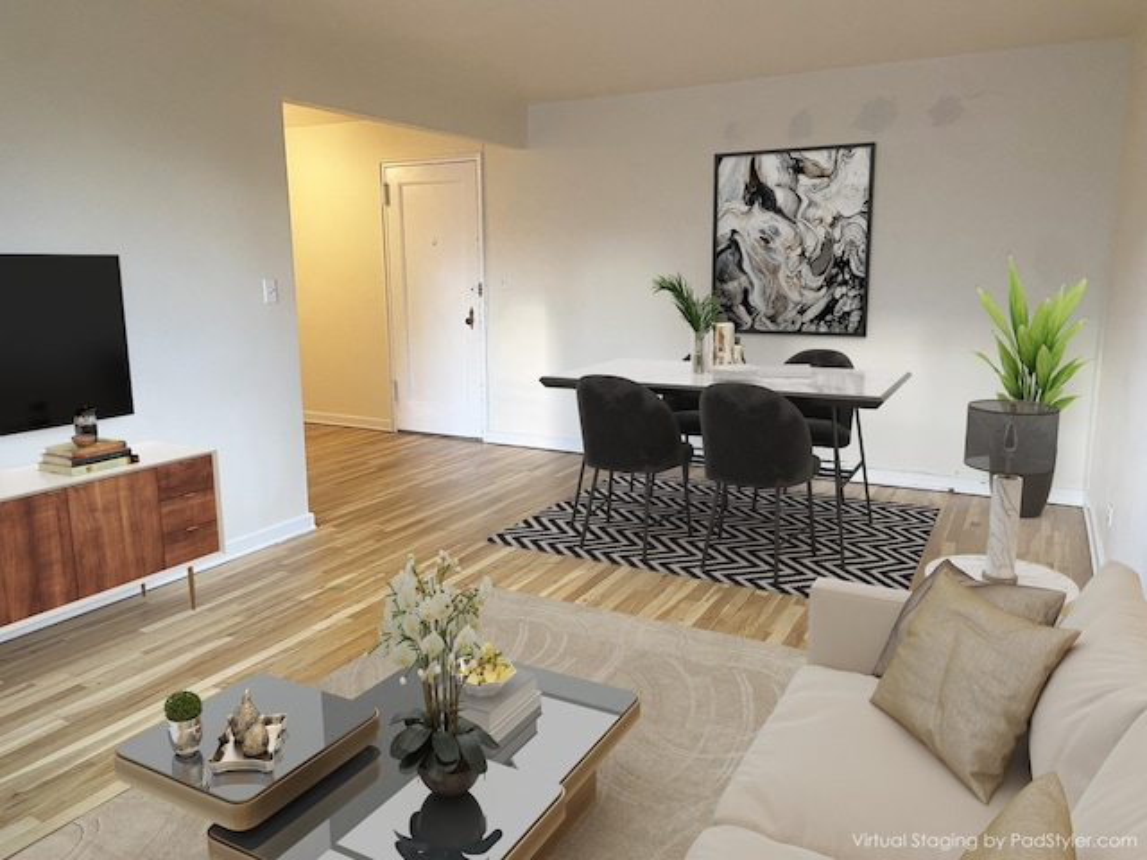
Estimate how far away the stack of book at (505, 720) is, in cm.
213.1
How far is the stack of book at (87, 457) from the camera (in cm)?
325.9
